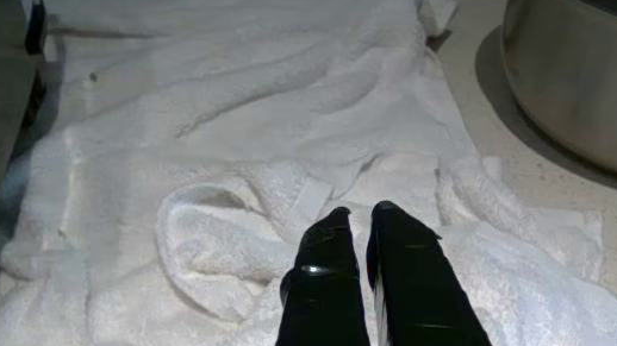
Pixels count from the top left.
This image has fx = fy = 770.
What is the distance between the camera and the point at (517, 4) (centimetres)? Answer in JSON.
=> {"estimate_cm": 52}
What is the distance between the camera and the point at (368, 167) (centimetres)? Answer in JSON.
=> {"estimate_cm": 49}
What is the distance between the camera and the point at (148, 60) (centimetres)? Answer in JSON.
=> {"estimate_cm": 58}
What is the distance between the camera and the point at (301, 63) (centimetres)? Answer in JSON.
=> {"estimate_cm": 58}
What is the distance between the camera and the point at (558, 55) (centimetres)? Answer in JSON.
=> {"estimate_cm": 48}
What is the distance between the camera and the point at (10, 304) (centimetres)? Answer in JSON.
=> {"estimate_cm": 39}
